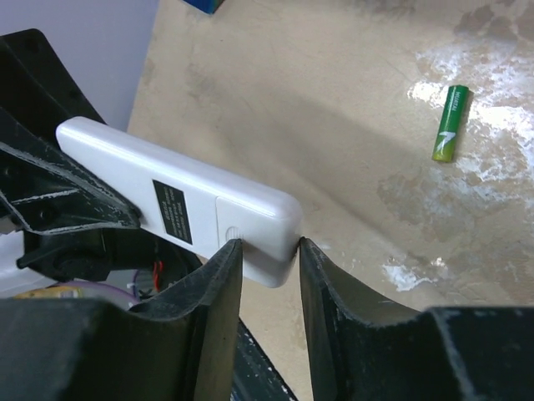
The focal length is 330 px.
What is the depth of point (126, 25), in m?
0.543
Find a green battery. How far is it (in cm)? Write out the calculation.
Pixel: (459, 93)
Endpoints: (441, 161), (460, 85)
Span in the image = sqrt((460 - 441)^2 + (161 - 85)^2) = 78 px
Real span: about 4.3 cm
Distance from the camera = focal length * real span / span in the image = 330 * 4.3 / 78 = 18.2 cm
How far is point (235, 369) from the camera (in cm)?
32.1
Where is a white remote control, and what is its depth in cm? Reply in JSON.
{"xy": [193, 204], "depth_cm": 14.4}
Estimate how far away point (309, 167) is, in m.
0.271
